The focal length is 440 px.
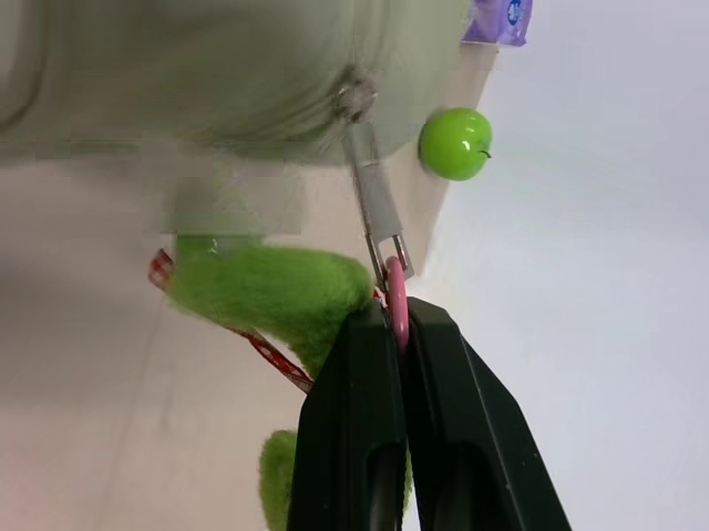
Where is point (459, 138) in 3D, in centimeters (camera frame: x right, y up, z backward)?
(10.9, 12.5, -42.8)

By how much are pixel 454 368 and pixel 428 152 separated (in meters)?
0.411

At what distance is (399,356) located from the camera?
3.07 inches

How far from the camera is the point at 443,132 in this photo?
43.0cm

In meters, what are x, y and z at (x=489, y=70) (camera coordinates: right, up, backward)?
(0.181, 0.252, -0.557)

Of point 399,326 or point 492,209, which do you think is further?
point 492,209

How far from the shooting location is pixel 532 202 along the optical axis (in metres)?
0.539

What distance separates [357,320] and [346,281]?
12 mm

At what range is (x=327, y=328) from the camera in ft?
0.285

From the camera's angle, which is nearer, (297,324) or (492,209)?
(297,324)

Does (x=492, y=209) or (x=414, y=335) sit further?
(x=492, y=209)

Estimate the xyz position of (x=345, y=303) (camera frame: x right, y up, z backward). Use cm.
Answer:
(-0.1, -0.7, -8.6)

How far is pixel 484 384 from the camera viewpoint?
0.226ft

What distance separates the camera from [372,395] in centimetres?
6.4

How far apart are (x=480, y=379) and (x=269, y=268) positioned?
4.5 cm

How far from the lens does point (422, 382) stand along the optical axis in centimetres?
6.8

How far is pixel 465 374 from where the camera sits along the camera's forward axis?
2.69 inches

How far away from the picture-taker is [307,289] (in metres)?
0.085

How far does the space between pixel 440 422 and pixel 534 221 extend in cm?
52.9

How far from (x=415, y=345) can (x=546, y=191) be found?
0.523 metres
